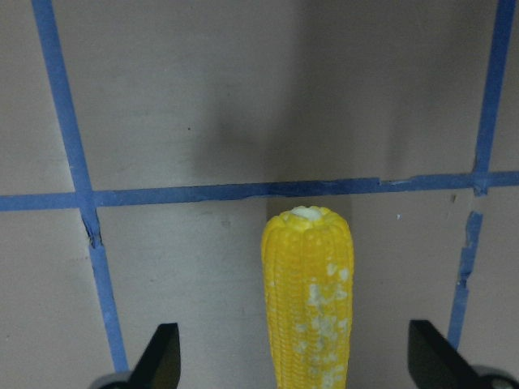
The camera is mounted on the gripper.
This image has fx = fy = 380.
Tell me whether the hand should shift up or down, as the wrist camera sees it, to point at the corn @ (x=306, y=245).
up
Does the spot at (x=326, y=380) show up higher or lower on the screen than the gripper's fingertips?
lower
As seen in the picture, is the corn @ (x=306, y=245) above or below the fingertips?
above
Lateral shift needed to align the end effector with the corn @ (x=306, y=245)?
0.010 m to the right
